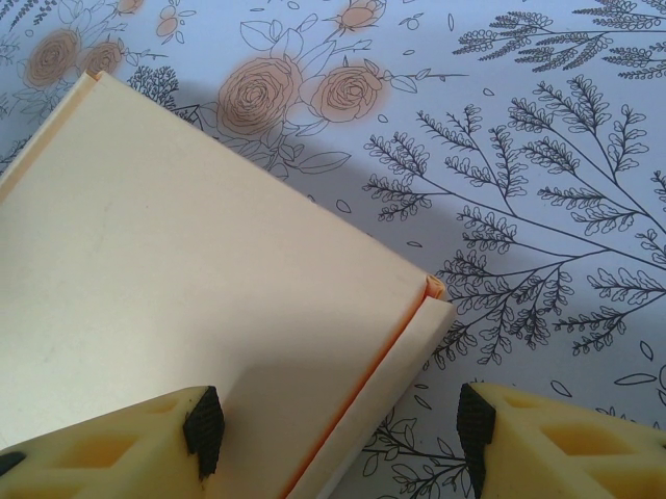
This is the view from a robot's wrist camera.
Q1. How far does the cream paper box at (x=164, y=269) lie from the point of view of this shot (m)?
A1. 0.111

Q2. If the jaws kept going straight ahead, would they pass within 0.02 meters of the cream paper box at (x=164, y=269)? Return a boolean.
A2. false

